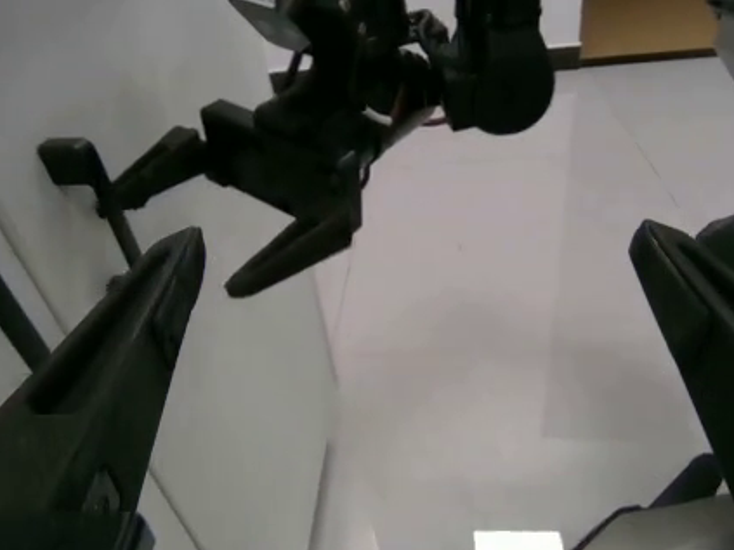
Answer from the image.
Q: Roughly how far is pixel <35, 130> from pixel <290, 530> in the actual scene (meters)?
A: Around 0.513 m.
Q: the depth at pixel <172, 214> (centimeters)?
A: Looks like 41.1 cm.
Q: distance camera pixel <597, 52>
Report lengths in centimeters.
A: Somewhere near 195.9 cm.
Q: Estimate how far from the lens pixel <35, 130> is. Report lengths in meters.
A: Maybe 0.282 m.
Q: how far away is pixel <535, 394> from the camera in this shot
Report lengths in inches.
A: Estimated at 35.8 in.
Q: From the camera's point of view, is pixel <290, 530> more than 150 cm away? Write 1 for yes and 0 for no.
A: 0
